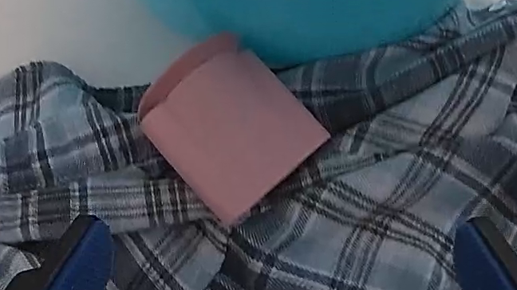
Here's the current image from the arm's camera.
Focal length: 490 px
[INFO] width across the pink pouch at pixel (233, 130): 6.4 cm.
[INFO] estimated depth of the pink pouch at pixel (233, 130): 19.7 cm.
